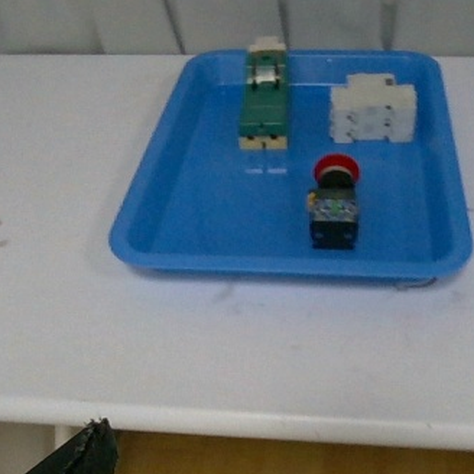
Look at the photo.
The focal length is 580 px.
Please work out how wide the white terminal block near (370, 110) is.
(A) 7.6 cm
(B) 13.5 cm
(A)
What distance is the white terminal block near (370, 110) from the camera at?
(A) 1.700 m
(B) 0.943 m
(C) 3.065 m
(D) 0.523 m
(D)
